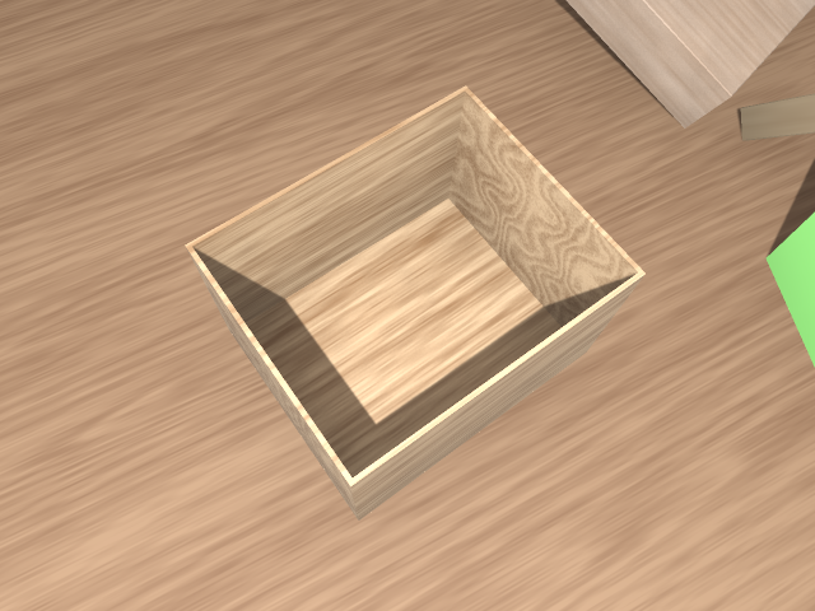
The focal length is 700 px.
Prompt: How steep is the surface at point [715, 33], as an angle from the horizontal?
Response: 18 degrees

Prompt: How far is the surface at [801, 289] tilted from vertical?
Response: 0 degrees

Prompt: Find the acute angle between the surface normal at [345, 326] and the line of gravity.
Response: 0 degrees

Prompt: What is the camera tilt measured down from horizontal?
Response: 66 degrees

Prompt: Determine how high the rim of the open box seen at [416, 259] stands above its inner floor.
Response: 7.4 cm

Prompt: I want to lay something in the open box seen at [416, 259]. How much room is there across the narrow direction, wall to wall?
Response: 9.4 cm

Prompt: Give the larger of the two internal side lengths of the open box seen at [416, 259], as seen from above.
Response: 11.6 cm

